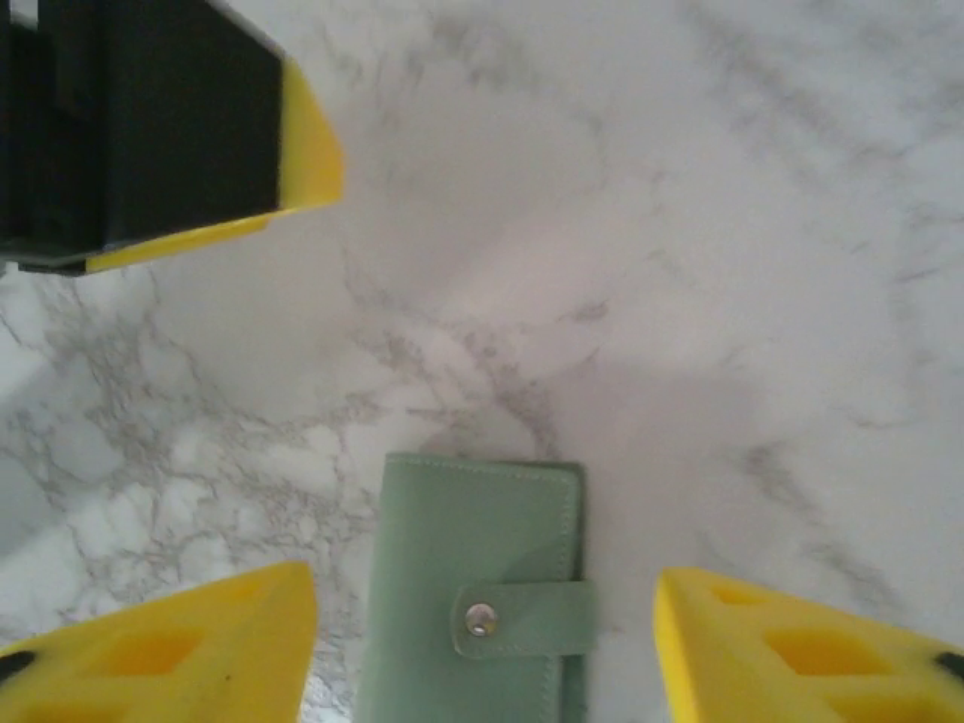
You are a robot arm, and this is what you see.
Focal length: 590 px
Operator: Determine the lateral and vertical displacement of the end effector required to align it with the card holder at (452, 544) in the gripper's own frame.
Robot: left by 0.5 in, down by 2.7 in
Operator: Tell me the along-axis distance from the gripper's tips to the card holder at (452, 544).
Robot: about 3.5 in
